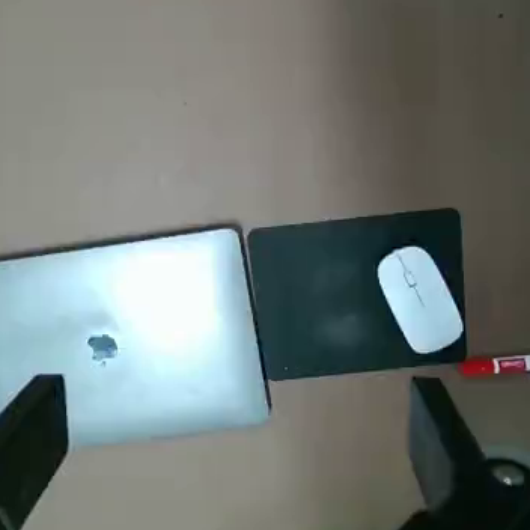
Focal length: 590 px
Question: Can you tell me the distance from the gripper's fingers to the silver-grey laptop?
Answer: roughly 0.447 meters

Question: From the wrist camera view, how far is the white rounded mouse from the fingertips?
Answer: roughly 0.435 meters

